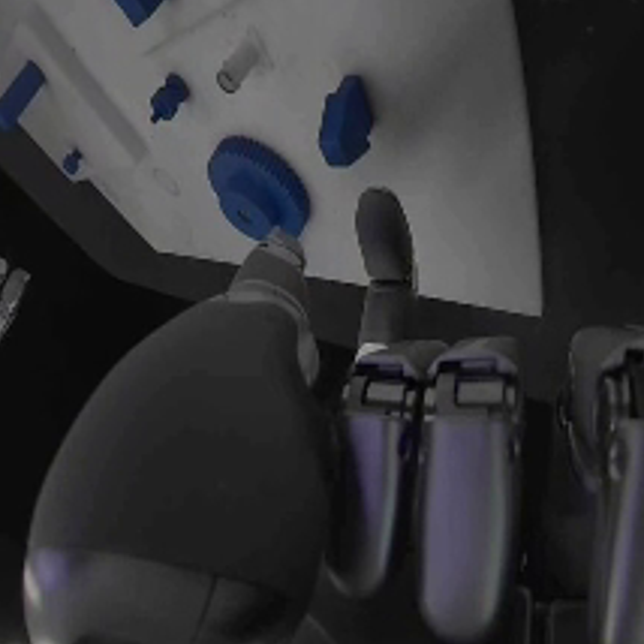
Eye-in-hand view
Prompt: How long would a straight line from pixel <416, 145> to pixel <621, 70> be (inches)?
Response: 3.2 inches

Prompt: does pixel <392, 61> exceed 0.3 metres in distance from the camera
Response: no

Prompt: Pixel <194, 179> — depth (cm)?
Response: 26.5 centimetres

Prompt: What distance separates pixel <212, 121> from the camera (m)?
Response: 0.206 metres

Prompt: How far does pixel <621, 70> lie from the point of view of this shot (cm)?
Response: 9.3 centimetres

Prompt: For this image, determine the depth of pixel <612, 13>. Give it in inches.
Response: 3.3 inches

